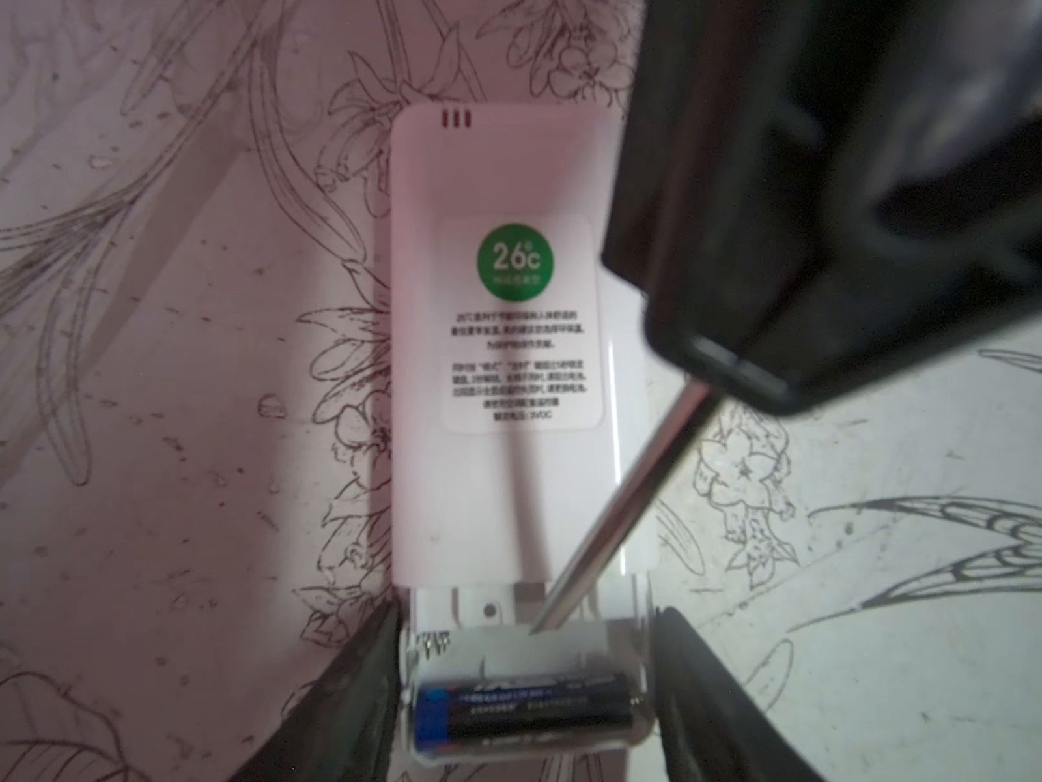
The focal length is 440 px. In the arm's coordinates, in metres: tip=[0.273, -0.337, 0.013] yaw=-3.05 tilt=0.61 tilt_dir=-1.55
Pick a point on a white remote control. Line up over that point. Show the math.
White remote control: at (501, 487)
Going straight down, the gripper lands at: (522, 636)
Gap right in the picture ≈ -0.005 m
Gap up in the picture ≈ 0.030 m
Picture right, in the arm's axes = (cos(yaw), sin(yaw)) = (cos(-3.05), sin(-3.05)) = (-0.996, -0.091)
Picture up, in the arm's axes = (-sin(yaw), cos(yaw)) = (0.091, -0.996)
Move = gap right * picture right + gap up * picture up = -0.005 * (-0.996, -0.091) + 0.030 * (0.091, -0.996) = (0.008, -0.029) m
New position = tip + move = (0.273, -0.337) + (0.008, -0.029) = (0.281, -0.366) m
Distance to move = sqrt(0.008^2 + (-0.029)^2) = 0.030 m
Lined up before the move (within 0.02 m)? 0.030 >= 0.02, so no
